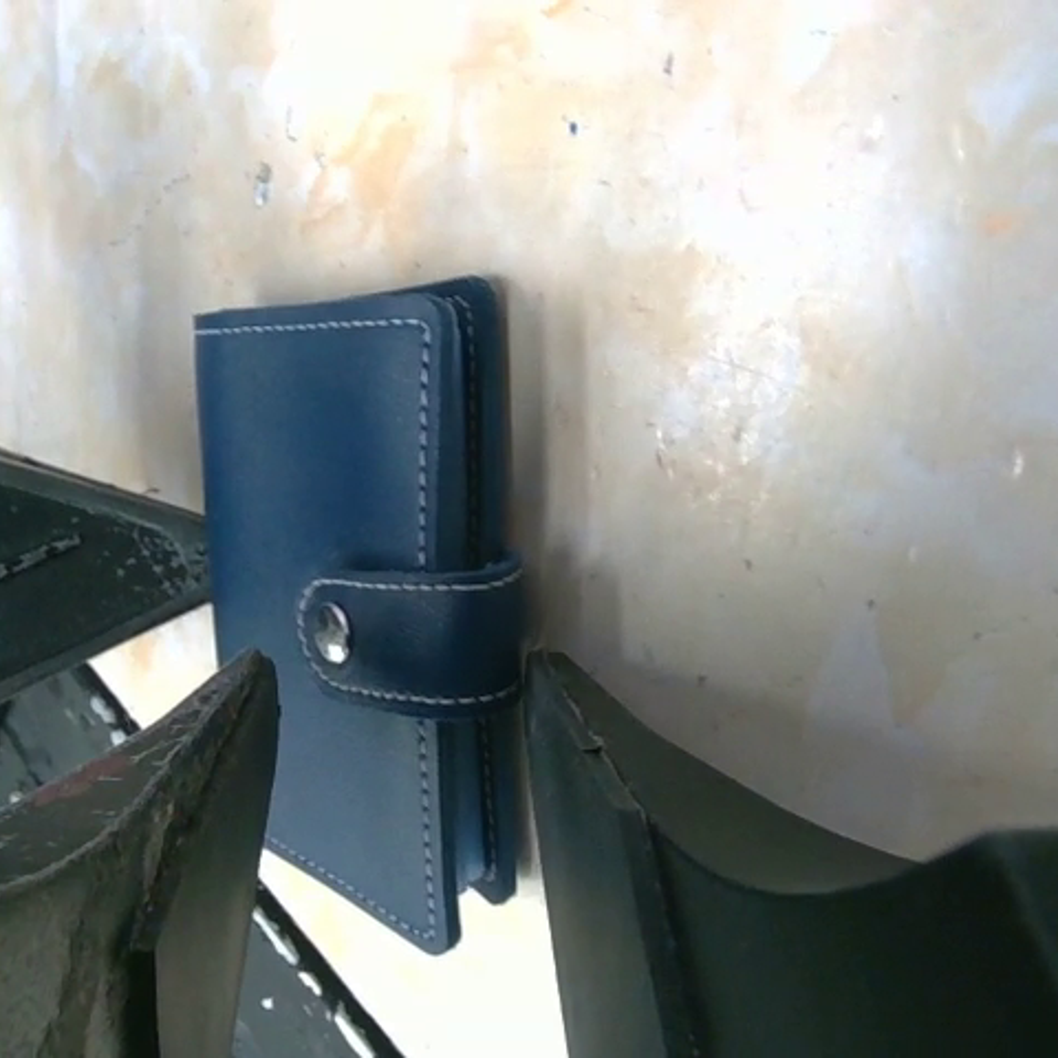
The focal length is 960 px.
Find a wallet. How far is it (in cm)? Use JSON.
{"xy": [349, 386], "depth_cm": 14.8}
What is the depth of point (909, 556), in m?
0.107
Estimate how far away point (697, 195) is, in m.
0.120
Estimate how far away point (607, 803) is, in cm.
8.7
